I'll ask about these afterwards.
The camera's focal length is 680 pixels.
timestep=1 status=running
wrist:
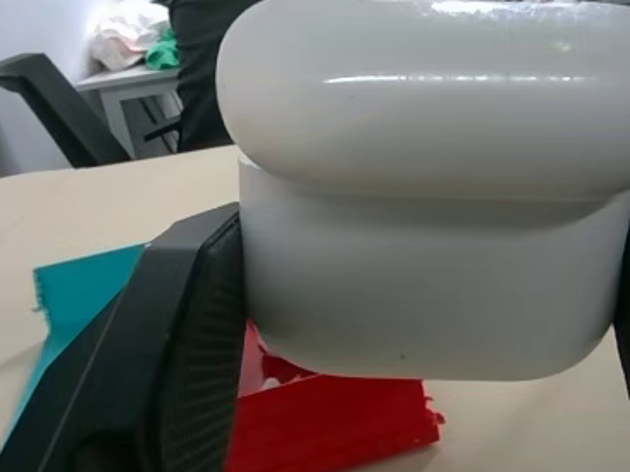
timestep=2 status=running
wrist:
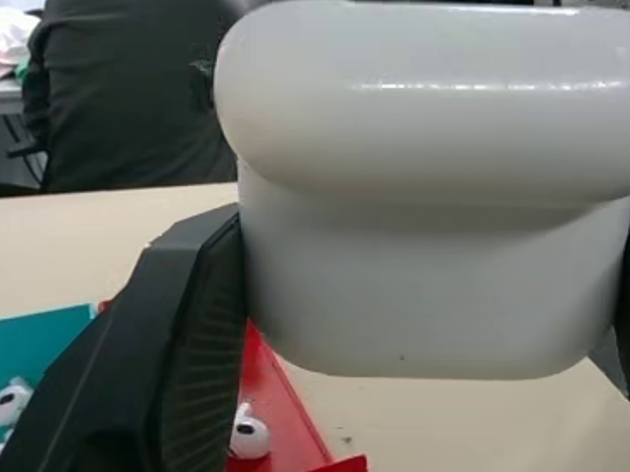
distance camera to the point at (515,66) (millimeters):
71
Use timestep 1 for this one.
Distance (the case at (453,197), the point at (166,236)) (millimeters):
36
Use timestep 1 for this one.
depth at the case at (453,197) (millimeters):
78
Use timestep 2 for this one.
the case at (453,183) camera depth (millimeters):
74
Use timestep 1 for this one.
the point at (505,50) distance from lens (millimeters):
72
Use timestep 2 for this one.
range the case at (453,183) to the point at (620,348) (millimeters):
37
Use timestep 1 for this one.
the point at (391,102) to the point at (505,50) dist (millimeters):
14
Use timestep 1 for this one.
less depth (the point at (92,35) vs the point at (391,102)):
point at (391,102)
